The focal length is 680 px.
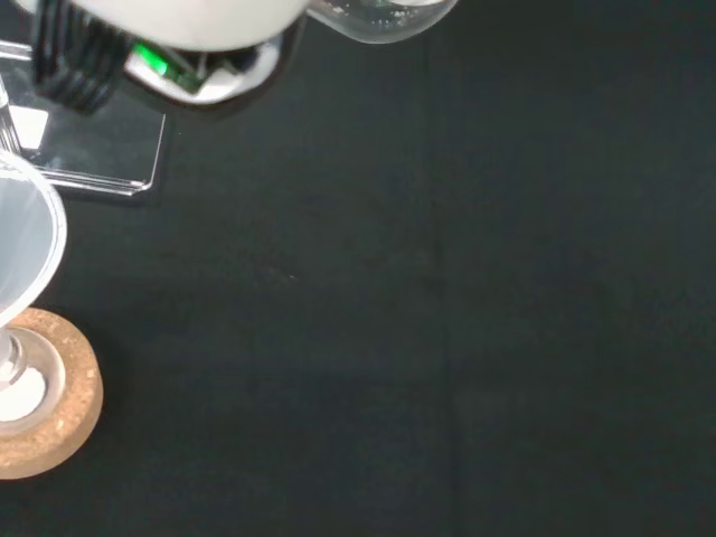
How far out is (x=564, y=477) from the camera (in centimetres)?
40.2

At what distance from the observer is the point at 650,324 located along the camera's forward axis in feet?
1.53

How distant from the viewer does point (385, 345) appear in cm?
41.5

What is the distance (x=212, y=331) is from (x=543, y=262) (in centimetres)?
22.8

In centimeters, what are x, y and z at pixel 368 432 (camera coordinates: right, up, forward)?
(0.4, -9.2, 38.7)

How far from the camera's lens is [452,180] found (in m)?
0.49

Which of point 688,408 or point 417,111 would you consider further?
point 417,111

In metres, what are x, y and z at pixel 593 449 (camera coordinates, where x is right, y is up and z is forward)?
(0.140, -0.108, 0.414)

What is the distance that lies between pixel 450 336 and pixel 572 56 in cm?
29.2

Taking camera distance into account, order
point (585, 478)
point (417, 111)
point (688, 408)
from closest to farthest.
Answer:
point (585, 478), point (688, 408), point (417, 111)

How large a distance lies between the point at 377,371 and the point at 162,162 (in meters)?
0.19

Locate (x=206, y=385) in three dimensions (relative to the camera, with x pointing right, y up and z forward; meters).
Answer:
(-0.086, -0.064, 0.379)

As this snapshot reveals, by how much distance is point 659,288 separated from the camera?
0.48 m

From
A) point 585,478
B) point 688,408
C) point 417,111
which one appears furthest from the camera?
point 417,111

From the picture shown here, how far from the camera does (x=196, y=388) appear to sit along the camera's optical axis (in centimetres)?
37.7

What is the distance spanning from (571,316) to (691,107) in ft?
0.82

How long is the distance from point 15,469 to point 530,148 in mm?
395

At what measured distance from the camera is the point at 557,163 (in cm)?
51.6

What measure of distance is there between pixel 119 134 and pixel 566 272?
31.0 centimetres

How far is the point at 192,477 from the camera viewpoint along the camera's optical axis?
355 mm

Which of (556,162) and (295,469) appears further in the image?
(556,162)

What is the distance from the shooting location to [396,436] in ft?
1.28

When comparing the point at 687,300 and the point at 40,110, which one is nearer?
the point at 40,110
